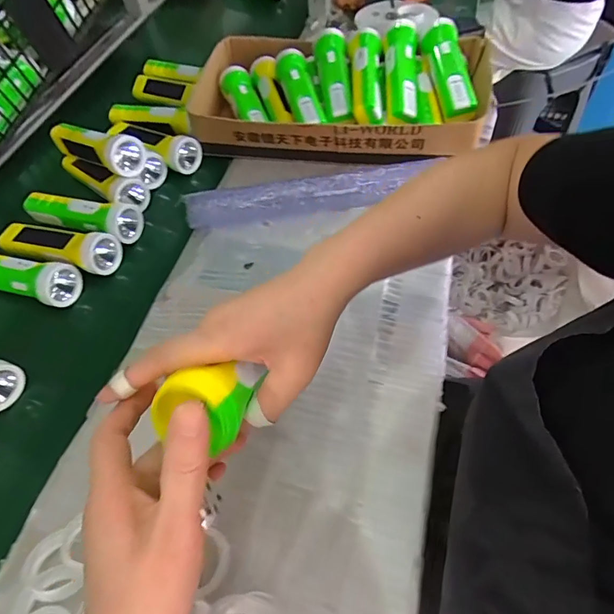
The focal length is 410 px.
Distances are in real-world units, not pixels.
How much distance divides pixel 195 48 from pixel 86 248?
644 millimetres

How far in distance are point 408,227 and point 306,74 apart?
1.245ft

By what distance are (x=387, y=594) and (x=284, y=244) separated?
374 millimetres

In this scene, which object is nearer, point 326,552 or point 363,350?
point 326,552

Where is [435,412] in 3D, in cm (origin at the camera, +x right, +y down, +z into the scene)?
(12.4, 10.2, 40.0)

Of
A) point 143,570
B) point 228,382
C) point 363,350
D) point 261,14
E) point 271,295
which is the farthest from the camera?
point 261,14

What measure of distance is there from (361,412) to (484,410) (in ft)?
0.505

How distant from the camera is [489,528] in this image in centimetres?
24.1

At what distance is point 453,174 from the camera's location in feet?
1.029

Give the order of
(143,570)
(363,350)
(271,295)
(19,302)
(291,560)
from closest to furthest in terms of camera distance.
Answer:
(143,570) → (271,295) → (291,560) → (363,350) → (19,302)

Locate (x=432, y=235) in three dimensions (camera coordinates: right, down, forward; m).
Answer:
(0.096, -0.055, 0.319)

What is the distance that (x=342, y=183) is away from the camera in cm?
52.2

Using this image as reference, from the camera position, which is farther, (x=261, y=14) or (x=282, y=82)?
(x=261, y=14)

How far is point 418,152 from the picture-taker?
55.2 cm

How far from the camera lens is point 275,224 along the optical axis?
0.529 metres

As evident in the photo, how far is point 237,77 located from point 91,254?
1.075 feet

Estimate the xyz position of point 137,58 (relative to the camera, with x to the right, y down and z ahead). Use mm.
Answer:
(-326, -477, 796)

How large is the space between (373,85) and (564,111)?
1173 mm

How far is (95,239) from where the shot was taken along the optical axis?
1.620 feet

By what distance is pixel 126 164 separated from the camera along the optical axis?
1.702 feet

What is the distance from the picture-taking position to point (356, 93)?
53.1 centimetres

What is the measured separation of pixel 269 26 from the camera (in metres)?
0.826
